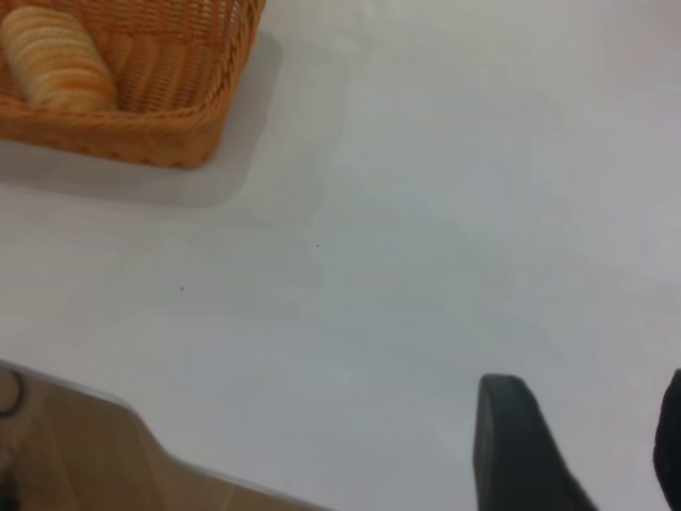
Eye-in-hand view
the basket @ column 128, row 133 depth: 16.9 in
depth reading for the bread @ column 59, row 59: 18.3 in
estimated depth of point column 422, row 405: 16.9 in
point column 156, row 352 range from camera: 17.1 in
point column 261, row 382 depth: 16.9 in
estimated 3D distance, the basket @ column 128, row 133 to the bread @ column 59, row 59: 3.6 in
